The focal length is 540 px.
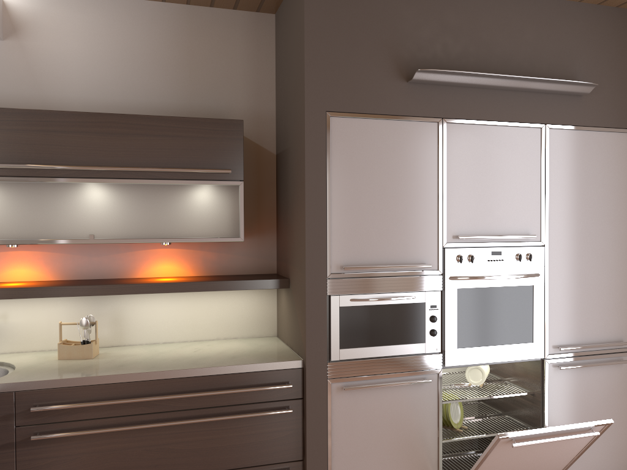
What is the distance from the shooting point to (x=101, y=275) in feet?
9.12

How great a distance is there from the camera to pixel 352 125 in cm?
252

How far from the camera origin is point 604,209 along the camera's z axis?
9.67ft

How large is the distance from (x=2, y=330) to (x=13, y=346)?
0.09 m

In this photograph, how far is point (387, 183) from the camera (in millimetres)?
2580

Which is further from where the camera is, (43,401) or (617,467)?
(617,467)

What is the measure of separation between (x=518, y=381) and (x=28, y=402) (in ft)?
8.05

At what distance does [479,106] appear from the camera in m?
2.70

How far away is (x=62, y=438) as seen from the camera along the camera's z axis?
2.22 metres

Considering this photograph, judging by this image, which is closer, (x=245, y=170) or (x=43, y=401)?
(x=43, y=401)

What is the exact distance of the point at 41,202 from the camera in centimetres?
242

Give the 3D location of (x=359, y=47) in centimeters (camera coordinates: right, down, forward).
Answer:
(21, -87, 252)

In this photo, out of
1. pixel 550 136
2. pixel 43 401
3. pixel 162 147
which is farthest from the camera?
pixel 550 136

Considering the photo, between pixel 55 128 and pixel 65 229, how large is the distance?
455mm

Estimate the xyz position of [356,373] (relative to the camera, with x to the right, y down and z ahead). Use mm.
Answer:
(202, 650, 2546)

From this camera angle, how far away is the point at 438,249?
2664 millimetres

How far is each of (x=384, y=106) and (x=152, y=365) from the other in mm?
1596

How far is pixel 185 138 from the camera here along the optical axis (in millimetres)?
2580

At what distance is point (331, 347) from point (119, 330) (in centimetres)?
113

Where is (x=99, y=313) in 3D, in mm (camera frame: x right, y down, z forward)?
(-1095, 400, 2779)

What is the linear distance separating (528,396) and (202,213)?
200 cm

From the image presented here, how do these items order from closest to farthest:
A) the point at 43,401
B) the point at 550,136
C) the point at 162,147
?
1. the point at 43,401
2. the point at 162,147
3. the point at 550,136

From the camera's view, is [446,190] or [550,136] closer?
[446,190]
